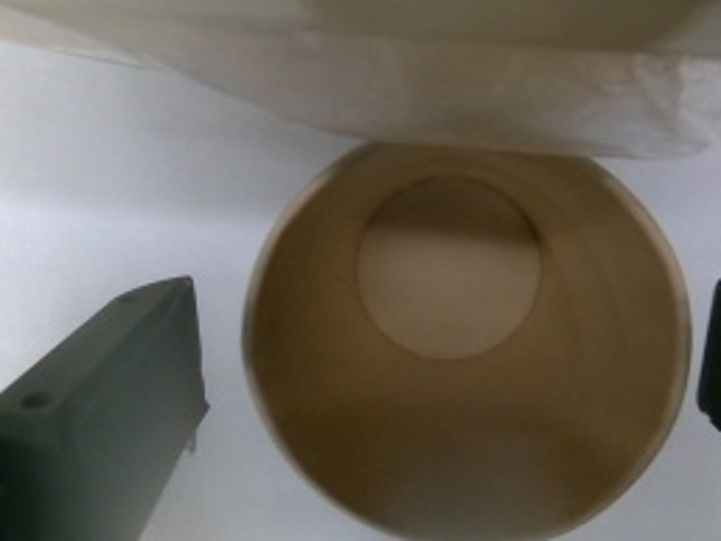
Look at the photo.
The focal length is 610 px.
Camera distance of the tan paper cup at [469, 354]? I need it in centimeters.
Roughly 17.8 cm from the viewpoint.
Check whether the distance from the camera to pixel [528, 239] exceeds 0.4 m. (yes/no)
No
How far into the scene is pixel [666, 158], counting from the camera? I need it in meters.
The depth is 0.163 m.
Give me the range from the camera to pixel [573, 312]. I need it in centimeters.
That's 14.9 cm.
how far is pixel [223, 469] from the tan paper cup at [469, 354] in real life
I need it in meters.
About 0.085 m, straight-line.
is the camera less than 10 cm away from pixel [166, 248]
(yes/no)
No
